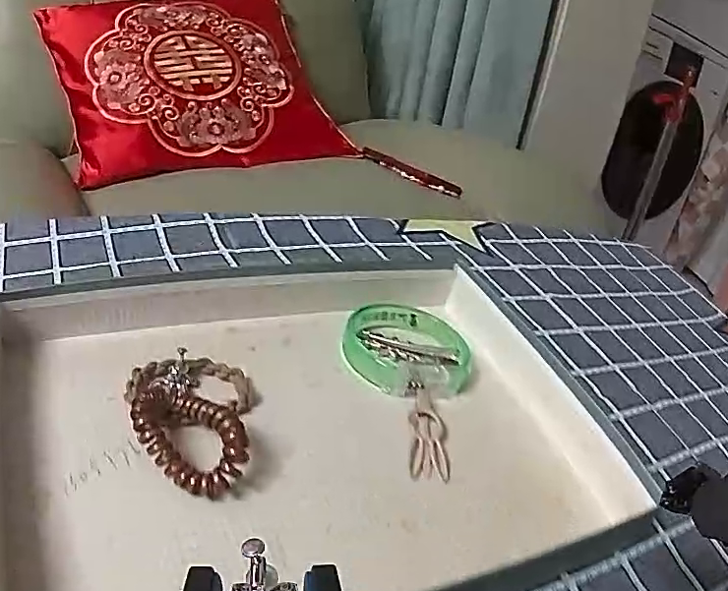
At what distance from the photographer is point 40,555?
0.628 ft

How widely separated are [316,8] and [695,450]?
104.9 cm

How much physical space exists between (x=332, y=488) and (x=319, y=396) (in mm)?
60

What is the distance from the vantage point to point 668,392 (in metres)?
0.404

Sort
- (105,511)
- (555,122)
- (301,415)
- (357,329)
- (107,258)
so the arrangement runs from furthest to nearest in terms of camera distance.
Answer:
(555,122) > (107,258) > (357,329) > (301,415) > (105,511)

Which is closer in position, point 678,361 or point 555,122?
point 678,361

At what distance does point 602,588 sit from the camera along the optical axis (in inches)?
9.61

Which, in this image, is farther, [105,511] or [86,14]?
[86,14]

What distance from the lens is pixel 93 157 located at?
2.481ft

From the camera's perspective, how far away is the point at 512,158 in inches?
38.61

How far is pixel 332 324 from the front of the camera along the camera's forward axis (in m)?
0.365

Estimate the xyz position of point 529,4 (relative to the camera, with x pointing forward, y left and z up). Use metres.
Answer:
(1.018, -0.321, 0.553)

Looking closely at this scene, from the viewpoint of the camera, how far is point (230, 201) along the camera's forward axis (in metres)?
0.726

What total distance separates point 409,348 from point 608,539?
0.498 feet

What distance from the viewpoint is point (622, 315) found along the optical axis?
1.602 feet

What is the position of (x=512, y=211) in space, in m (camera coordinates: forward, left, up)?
(0.833, -0.208, 0.122)

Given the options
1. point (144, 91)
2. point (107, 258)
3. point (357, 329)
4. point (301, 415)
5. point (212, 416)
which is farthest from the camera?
point (144, 91)

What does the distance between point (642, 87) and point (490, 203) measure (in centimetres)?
108.7

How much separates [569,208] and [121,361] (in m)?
0.744

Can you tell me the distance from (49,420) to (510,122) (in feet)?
3.500

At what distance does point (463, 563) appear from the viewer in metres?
0.238

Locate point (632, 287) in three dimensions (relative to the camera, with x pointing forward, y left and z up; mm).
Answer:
(545, -257, 18)

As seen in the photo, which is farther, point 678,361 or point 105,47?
point 105,47
